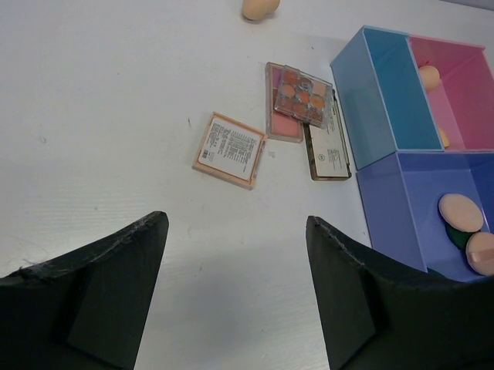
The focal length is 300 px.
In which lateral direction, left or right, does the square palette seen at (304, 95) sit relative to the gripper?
Right.
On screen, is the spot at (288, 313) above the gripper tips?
No.
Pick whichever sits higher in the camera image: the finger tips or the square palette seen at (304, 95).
The square palette seen at (304, 95).
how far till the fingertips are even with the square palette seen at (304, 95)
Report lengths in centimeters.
25.0 cm.
